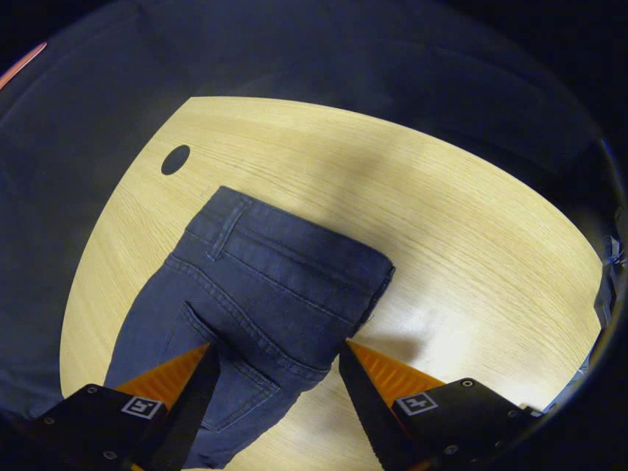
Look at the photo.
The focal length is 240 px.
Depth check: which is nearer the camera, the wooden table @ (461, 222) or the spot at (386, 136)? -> the wooden table @ (461, 222)
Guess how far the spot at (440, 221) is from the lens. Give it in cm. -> 16.4 centimeters
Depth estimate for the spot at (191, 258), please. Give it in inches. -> 7.5 inches
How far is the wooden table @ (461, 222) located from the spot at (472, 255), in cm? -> 3.0 centimeters
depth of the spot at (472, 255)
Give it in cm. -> 14.8 centimeters
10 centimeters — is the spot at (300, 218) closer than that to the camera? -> no
